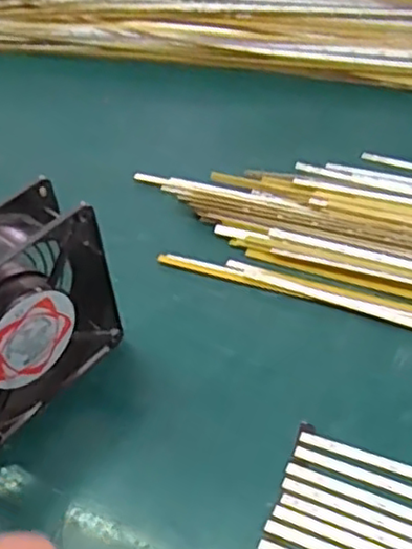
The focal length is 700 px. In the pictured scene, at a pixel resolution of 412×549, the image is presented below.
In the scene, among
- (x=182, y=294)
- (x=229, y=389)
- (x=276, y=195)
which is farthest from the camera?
(x=276, y=195)

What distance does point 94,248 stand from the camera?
1.261 ft

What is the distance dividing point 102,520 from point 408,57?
1.547ft

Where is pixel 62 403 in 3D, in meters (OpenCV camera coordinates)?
(-0.087, 0.078, 0.419)

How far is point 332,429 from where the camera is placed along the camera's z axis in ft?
1.303

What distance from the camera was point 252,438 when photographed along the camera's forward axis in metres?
0.396

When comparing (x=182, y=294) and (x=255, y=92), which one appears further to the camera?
(x=255, y=92)

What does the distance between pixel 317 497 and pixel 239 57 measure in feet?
1.392

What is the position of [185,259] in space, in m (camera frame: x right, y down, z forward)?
(-0.015, -0.011, 0.489)

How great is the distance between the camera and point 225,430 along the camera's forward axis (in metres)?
0.402

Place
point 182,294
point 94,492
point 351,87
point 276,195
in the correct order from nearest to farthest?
point 94,492 → point 182,294 → point 276,195 → point 351,87

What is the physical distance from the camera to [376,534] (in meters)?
0.354

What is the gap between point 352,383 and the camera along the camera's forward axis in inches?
16.36

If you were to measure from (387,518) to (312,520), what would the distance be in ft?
0.125

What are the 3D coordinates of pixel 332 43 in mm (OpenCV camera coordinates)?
(115, -210, 639)

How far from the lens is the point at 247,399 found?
414 millimetres

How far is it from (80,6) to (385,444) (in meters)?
0.525

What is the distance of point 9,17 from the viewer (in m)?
0.706

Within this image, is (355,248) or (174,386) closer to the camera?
(174,386)

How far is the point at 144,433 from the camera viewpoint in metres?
0.405

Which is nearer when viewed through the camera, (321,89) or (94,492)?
(94,492)

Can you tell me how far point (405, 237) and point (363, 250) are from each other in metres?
0.030
